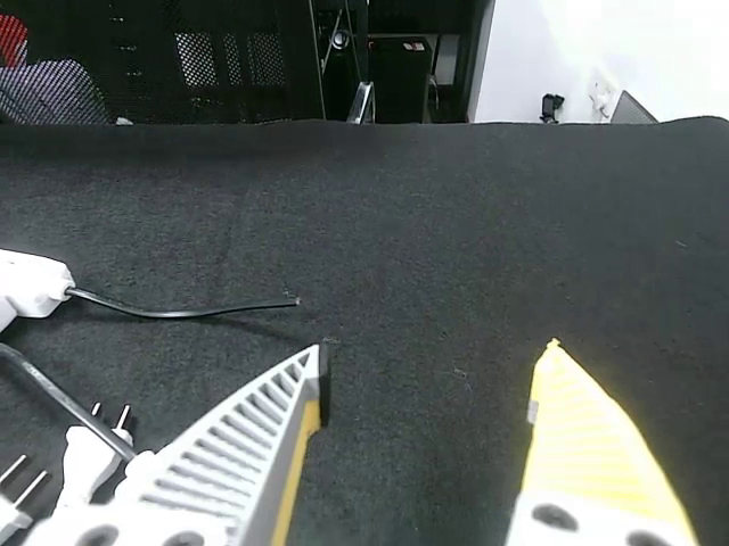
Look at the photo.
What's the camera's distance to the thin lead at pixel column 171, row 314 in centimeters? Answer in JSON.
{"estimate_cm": 26.7}
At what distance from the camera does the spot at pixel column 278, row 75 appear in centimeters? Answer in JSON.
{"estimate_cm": 53.5}
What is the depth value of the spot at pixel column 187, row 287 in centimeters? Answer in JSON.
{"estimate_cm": 28.6}
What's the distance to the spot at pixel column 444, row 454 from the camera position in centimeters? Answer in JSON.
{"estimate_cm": 21.6}
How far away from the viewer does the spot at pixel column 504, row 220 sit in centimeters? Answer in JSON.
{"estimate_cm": 33.3}
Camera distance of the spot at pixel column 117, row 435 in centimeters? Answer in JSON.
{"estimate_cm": 21.4}
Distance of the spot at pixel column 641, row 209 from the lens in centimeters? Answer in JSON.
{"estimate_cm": 34.2}
